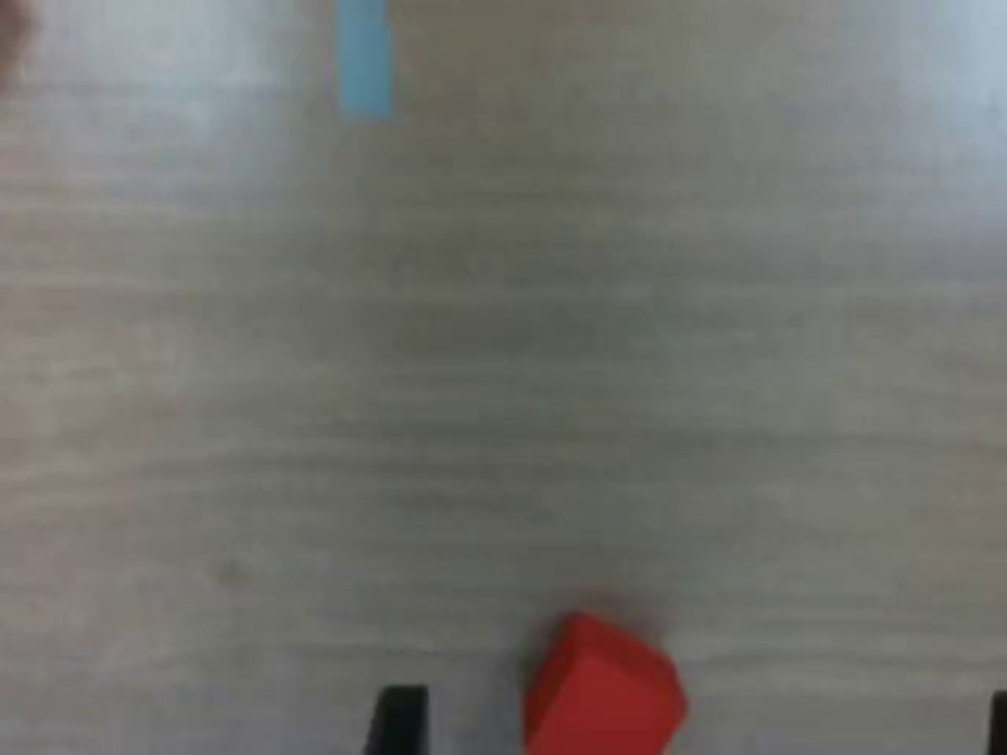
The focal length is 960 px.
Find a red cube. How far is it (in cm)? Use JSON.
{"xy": [606, 696], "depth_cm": 19.4}
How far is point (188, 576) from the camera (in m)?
0.222
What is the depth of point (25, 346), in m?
0.214
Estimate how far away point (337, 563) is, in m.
0.221
